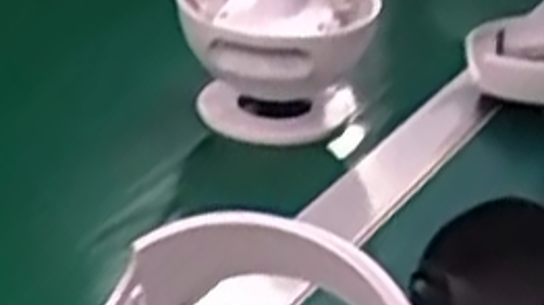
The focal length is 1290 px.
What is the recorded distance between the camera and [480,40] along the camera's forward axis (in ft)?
2.82

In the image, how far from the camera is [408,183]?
2.713 ft

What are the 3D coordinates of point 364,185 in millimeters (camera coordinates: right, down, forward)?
(60, 21, 839)

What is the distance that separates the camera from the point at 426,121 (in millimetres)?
854

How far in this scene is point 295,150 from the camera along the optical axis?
0.82 meters

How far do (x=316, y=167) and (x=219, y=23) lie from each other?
0.14 metres

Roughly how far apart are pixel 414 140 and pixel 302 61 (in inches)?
5.29

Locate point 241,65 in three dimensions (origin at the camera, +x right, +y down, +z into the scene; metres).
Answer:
(-0.017, -0.050, 0.754)

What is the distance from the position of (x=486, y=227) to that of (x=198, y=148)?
0.795 ft

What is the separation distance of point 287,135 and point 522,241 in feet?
0.72

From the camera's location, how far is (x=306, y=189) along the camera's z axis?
845 mm

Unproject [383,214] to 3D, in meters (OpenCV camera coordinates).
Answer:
(0.071, 0.040, 0.826)

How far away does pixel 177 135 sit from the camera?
2.703 ft

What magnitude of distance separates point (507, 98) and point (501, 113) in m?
0.02

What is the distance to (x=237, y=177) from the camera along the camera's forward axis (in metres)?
0.82

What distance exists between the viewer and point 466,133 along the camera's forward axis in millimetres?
852

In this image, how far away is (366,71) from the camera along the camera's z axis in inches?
74.73

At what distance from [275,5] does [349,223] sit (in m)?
0.16
